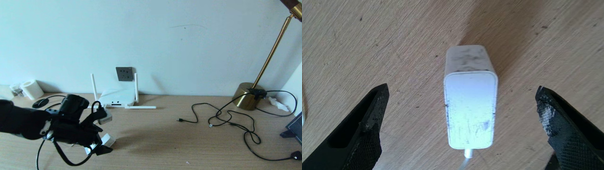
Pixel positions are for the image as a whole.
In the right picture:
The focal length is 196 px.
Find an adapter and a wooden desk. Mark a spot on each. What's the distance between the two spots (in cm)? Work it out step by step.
Adapter: pixel (471, 109), depth: about 11.1 cm
Wooden desk: pixel (344, 49), depth: about 15.8 cm
Difference across the image: about 10.8 cm
Depth difference = 15.8 - 11.1 = 4.7 cm
Total distance = sqrt(difference across the image^2 + depth difference^2) = sqrt(10.8^2 + 4.7^2) = 11.8 cm
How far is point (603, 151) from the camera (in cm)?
7.4
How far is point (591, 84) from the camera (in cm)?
15.3
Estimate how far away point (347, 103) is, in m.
0.171
